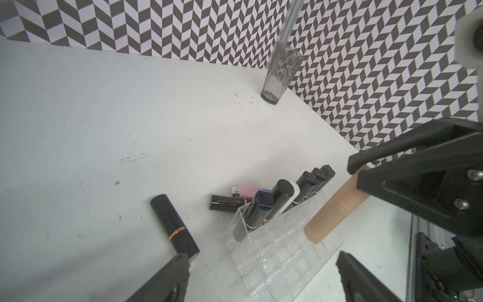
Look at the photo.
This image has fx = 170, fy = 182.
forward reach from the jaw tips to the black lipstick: 8.2 cm
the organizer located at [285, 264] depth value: 23.4 cm
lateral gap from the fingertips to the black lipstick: 9.6 cm left
